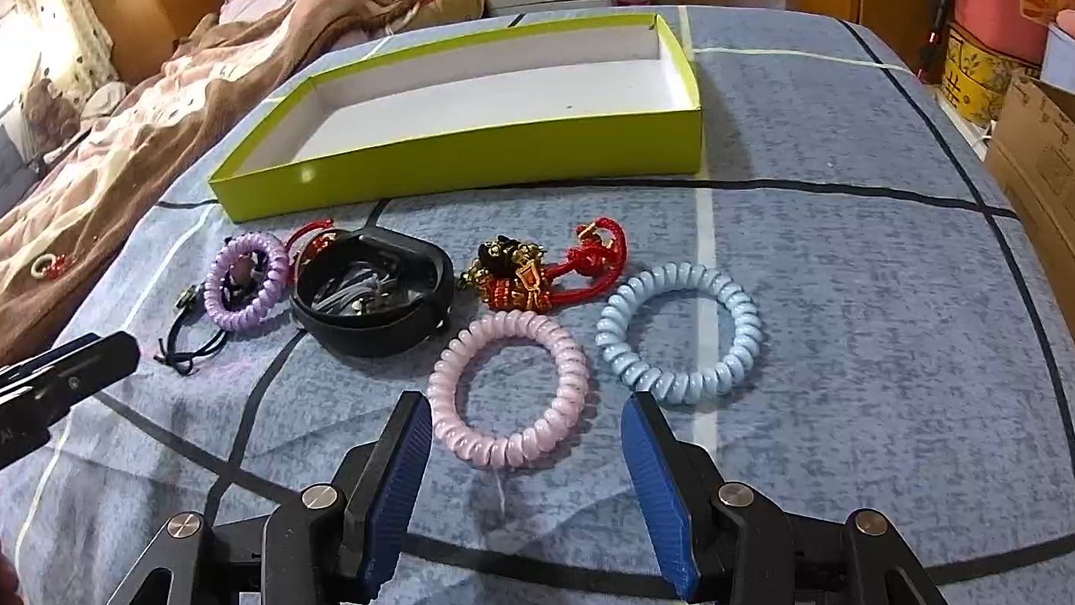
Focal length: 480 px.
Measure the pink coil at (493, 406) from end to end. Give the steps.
Actual size ≈ 5.2 cm
Edges: (454, 452), (561, 327)
Apparent size = √((561 - 454)² + (452 - 327)²) = 165 px
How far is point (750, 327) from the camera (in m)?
0.140
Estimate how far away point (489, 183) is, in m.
0.223
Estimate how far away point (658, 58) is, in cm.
29.5
